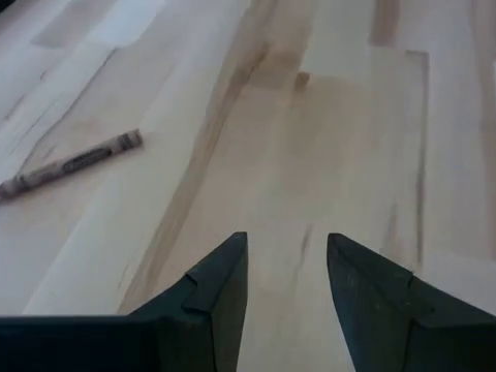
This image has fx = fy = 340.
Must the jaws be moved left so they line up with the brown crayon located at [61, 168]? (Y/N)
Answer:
Y
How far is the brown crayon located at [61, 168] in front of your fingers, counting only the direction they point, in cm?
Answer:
9.0
